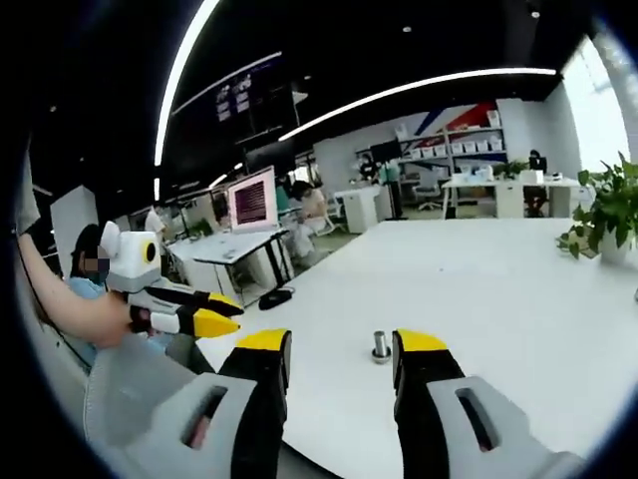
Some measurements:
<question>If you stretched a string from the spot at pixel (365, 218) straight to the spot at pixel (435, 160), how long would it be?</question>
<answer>286 cm</answer>
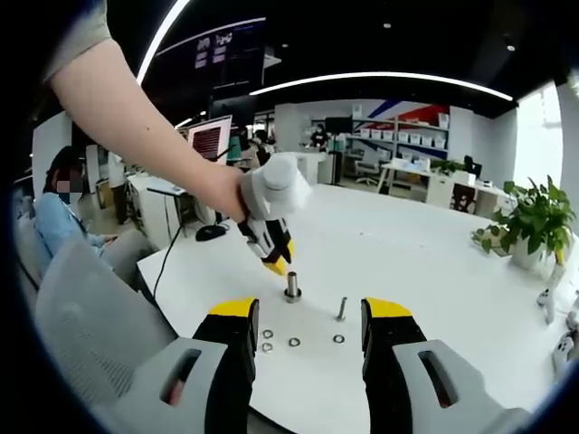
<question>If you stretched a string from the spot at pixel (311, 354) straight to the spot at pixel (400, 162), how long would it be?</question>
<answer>352 cm</answer>
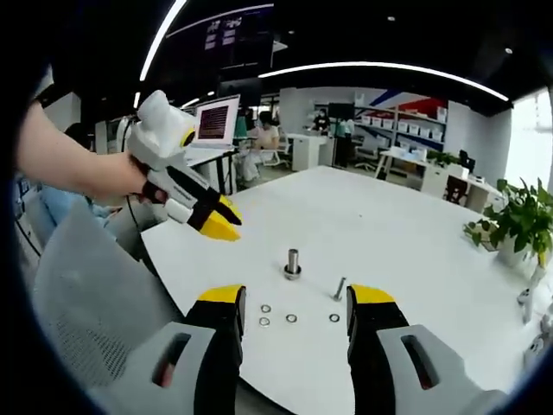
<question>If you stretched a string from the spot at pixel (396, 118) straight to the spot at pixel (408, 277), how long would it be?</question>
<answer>558 cm</answer>
